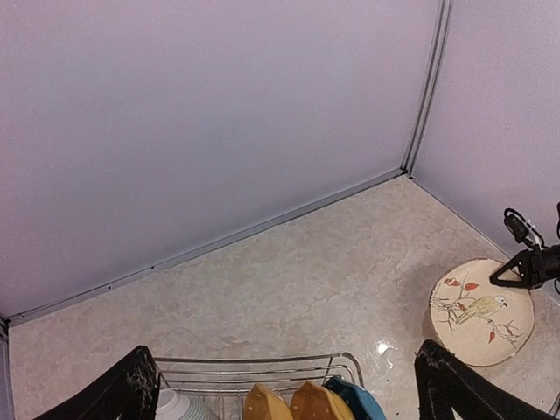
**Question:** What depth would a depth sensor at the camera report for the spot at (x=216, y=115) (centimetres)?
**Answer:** 50 cm

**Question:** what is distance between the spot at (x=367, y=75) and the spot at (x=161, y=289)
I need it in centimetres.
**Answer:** 63 cm

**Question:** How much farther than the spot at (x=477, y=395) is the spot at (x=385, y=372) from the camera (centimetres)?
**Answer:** 39 cm

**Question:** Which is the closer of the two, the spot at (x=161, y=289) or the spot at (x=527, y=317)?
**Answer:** The spot at (x=527, y=317)

